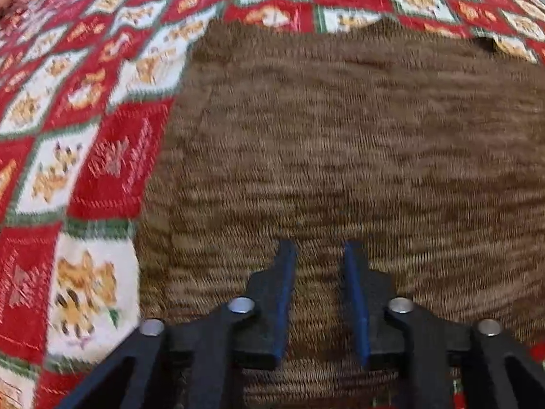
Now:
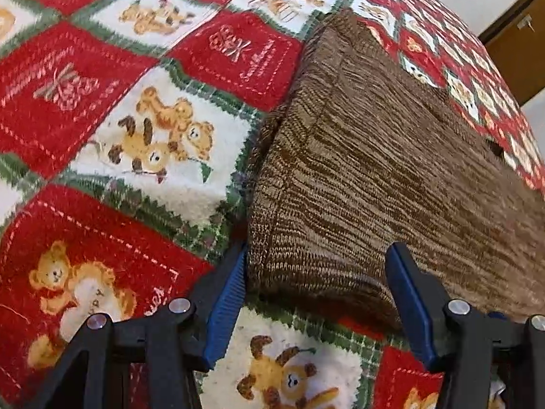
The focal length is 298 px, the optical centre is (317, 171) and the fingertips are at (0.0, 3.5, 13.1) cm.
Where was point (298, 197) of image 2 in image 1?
[180, 314]
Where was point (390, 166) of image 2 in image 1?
[291, 205]
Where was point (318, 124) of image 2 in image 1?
[176, 215]
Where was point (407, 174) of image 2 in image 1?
[321, 198]
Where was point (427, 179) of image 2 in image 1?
[360, 183]
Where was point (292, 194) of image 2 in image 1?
[173, 317]
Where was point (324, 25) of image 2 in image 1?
[189, 61]
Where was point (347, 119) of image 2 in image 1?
[212, 181]
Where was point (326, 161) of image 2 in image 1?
[202, 252]
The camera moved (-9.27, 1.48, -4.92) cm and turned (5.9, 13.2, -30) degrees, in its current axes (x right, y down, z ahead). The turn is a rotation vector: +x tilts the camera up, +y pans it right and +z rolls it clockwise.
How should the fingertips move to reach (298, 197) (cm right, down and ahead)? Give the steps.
Match in image 1: (180, 314)
Lens distortion: too large to triangulate
Depth by eye ≈ 12.9 cm
Right of the camera = (x − centre x) × depth / focal length = (298 − 317) × 12.9 / 298 = -0.8 cm
Down from the camera = (y − centre y) × depth / focal length = (197 − 171) × 12.9 / 298 = 1.1 cm
From the fingertips = (right, down, depth) − fingertips = (-0.8, 1.1, 12.9) − (0.0, 3.5, 13.1) = (-0.8, -2.4, -0.2) cm
Between the fingers? no
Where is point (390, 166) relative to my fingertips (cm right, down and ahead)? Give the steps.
Match in image 1: (291, 205)
Lens distortion: small
Corrected for the turn = (291, 205) rotated by (-5.9, -13.2, 30) degrees = (198, 201)
Disparity in x = 198 − 390 = -192 px
Pixels from centre = 198 − 317 = -119 px
Depth = (focal length × move right − pixels from centre × move ahead) / disparity = (298 × (-9.27) − (-119) × (-4.92)) / (-192) = (-2762.46 − 585.48) / (-192) = -3347.94 / (-192) = 17.4 cm
Right of the camera = (x − centre x) × depth / focal length = (390 − 317) × 17.4 / 298 = 4.3 cm
Down from the camera = (y − centre y) × depth / focal length = (166 − 171) × 17.4 / 298 = -0.3 cm
From the fingertips = (right, down, depth) − fingertips = (4.3, -0.3, 17.4) − (0.0, 3.5, 13.1) = (4.3, -3.8, 4.3) cm
Between the fingers? no
